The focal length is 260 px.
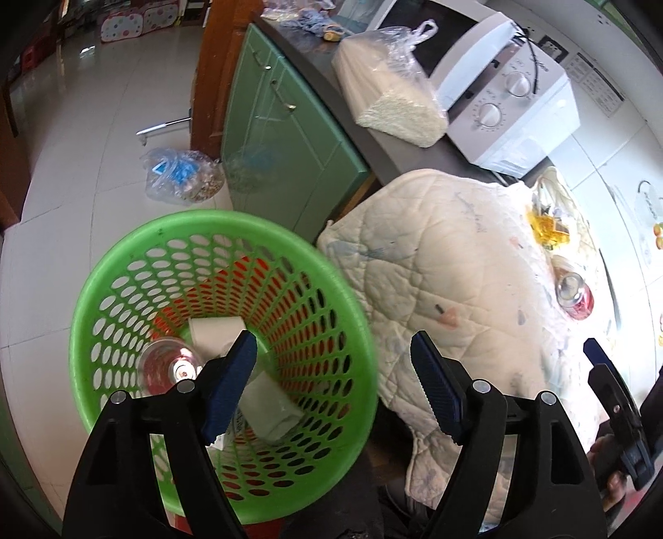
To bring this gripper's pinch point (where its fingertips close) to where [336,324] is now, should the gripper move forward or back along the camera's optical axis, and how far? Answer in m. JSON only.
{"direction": "forward", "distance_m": 0.110}

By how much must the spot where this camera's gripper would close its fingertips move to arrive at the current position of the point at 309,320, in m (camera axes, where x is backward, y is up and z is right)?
(-0.145, -0.023, -0.027)

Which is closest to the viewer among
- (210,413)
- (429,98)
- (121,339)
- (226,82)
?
(210,413)

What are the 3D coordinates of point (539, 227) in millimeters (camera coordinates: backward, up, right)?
(-361, 75, 384)

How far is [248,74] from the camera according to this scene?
0.56m

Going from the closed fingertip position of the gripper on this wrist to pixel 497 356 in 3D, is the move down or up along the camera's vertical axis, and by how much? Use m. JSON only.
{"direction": "down", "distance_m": 0.050}

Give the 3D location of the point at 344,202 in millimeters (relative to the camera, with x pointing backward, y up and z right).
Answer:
(-350, 92, 14)

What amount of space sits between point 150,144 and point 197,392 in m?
1.42

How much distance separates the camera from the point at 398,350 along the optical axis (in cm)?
28.6

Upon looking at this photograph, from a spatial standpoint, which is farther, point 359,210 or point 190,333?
point 190,333

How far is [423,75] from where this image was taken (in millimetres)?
253

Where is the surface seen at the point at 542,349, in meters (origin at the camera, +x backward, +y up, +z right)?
(-0.233, -0.104, 0.265)

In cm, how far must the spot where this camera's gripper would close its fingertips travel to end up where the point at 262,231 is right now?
13.4

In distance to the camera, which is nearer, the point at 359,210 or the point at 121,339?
the point at 121,339

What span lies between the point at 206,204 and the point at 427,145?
94.4 cm

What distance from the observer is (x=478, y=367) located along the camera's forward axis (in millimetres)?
208

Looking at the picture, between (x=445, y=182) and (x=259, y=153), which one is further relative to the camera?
(x=259, y=153)

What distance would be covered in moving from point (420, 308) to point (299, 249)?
139mm

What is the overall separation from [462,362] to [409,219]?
154mm

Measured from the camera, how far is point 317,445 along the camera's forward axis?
0.20 meters

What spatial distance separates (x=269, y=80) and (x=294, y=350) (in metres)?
0.56

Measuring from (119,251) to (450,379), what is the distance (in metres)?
0.24

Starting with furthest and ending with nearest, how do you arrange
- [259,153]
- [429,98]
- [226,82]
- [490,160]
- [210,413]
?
[226,82] > [259,153] > [490,160] > [429,98] > [210,413]

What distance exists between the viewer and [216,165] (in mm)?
1009

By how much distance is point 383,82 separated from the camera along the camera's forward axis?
0.24 m

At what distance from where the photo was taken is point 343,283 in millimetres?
234

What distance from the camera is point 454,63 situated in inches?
9.09
